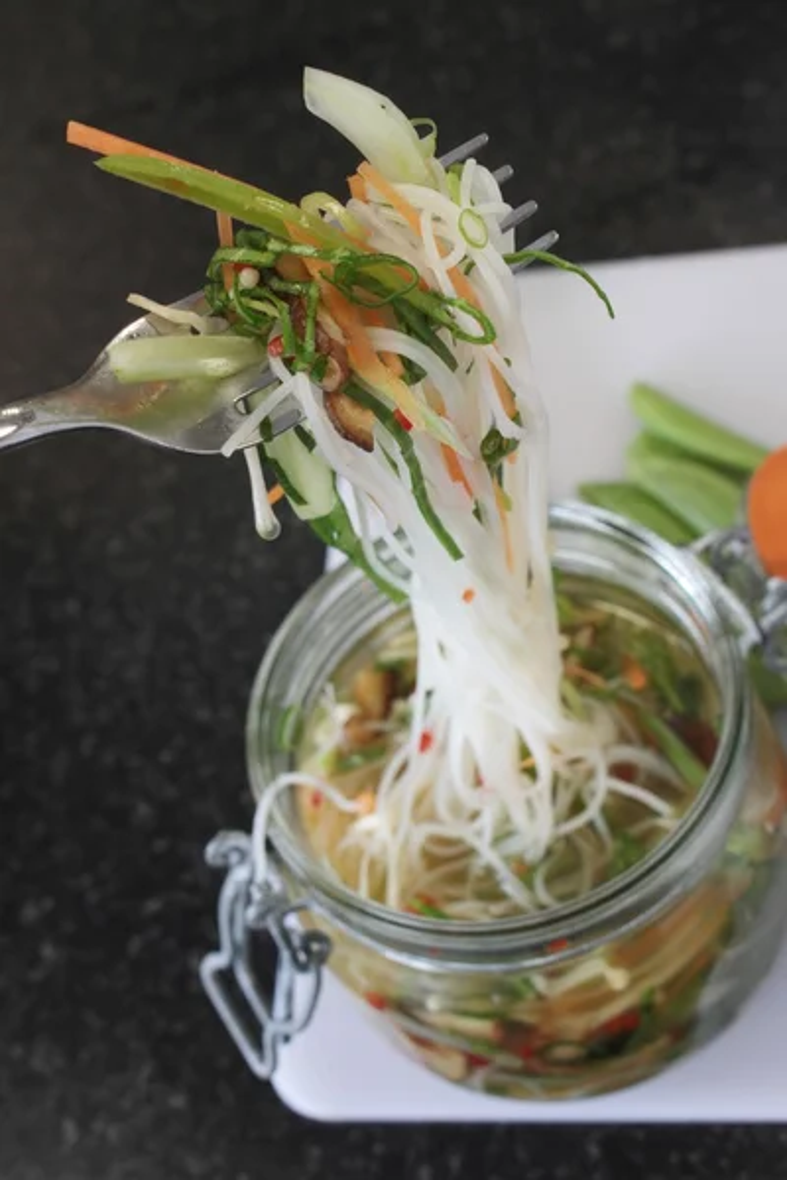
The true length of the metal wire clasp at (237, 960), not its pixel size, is 5.3 cm.
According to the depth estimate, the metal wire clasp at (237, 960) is 51.0 cm from the camera.
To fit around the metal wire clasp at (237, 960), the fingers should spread 2.8 cm.
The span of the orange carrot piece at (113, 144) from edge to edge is 0.3 cm.
